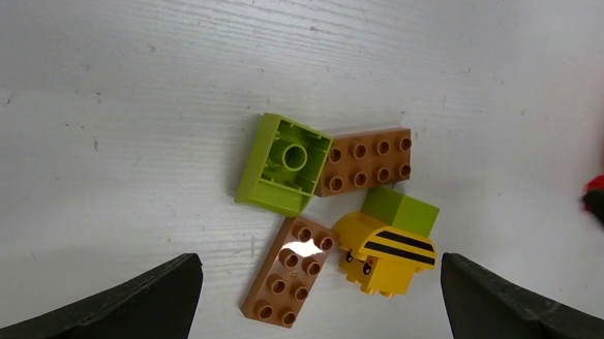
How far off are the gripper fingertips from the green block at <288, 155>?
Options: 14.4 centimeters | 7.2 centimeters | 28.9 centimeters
7.2 centimeters

